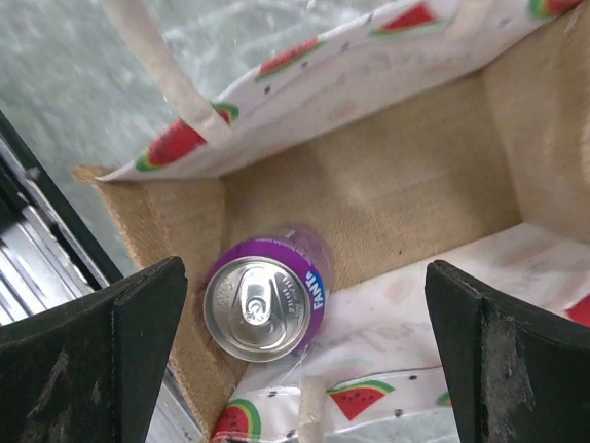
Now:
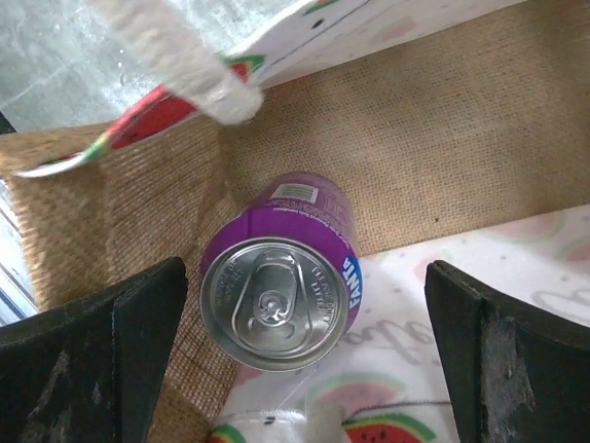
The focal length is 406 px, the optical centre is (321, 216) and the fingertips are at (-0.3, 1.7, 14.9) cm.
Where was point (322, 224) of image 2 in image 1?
[290, 249]
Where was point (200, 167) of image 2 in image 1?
[214, 212]
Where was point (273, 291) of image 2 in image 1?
[256, 297]
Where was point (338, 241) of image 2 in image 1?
[302, 259]
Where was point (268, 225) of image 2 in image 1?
[251, 249]
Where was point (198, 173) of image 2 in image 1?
[213, 216]
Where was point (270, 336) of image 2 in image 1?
[255, 333]
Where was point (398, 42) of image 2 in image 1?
[349, 119]
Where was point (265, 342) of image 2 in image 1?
[252, 338]
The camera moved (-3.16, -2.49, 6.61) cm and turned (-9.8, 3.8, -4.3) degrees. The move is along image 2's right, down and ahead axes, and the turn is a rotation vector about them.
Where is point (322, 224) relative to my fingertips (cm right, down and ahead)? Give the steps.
Match in image 1: (290, 249)
Lens distortion: small
Without the rotation = (290, 249) rotated by (9.8, -3.8, 4.3) degrees = (263, 176)
Parallax in x = 263 - 322 = -59 px
Pixels from centre = 263 - 321 = -58 px
Depth = (focal length * move right - pixels from centre * move ahead) / parallax = (406 * (-3.16) - (-58) * 6.61) / (-59) = (-1282.96 - (-383.38)) / (-59) = -899.58 / (-59) = 15.2 cm
Right of the camera = (x - centre x) * depth / focal length = (322 - 321) * 15.2 / 406 = 0.0 cm
Down from the camera = (y - centre y) * depth / focal length = (224 - 216) * 15.2 / 406 = 0.3 cm
Offset = (right, down, depth) - fingertips = (0.0, 0.3, 15.2) - (-0.3, 1.7, 14.9) = (0.3, -1.4, 0.3) cm
Between the fingers? maybe
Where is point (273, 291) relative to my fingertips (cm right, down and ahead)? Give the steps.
Match in image 1: (256, 297)
Lens distortion: small
Without the rotation = (256, 297) rotated by (9.8, -3.8, 4.3) degrees = (226, 221)
Parallax in y = 221 - 291 = -70 px
Pixels from centre = 221 - 216 = 5 px
Depth = (focal length * move down - pixels from centre * move ahead) / parallax = (406 * (-2.49) - 5 * 6.61) / (-70) = (-1010.94 - 33.05) / (-70) = -1043.99 / (-70) = 14.9 cm
Right of the camera = (x - centre x) * depth / focal length = (273 - 321) * 14.9 / 406 = -1.8 cm
Down from the camera = (y - centre y) * depth / focal length = (291 - 216) * 14.9 / 406 = 2.8 cm
Offset = (right, down, depth) - fingertips = (-1.8, 2.8, 14.9) - (-0.3, 1.7, 14.9) = (-1.5, 1.1, 0.0) cm
Between the fingers? yes
